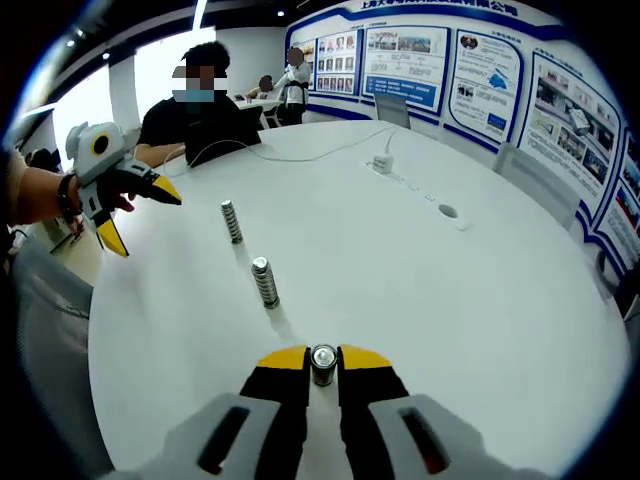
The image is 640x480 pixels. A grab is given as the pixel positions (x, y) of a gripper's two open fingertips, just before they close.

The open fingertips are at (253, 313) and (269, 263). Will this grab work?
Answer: Yes

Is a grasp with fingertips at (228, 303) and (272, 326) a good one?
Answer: No

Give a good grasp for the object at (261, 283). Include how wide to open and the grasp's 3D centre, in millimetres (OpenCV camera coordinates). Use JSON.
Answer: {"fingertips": [[237, 284], [297, 288]], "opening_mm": 54, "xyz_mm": [-49, 34, 172]}

